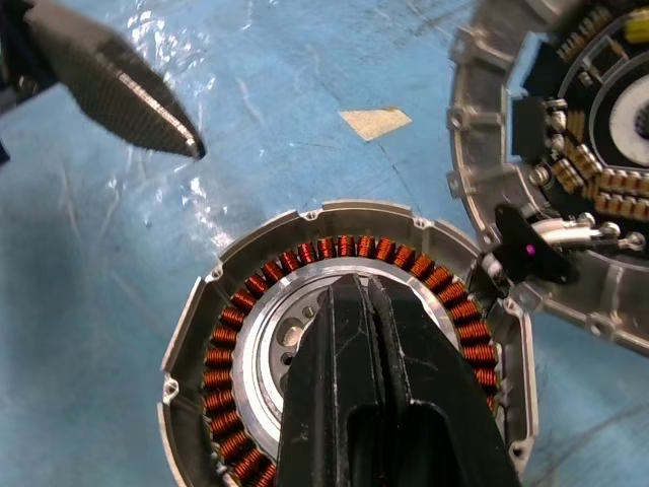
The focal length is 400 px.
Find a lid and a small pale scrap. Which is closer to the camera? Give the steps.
Lid: pixel (575, 161), depth ~ 8.3 cm
Small pale scrap: pixel (370, 124), depth ~ 19.0 cm
Compare the depths: 8.3 < 19.0
Closer to the camera: lid
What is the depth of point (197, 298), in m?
0.114
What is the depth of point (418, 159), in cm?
17.1
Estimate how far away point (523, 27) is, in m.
0.082
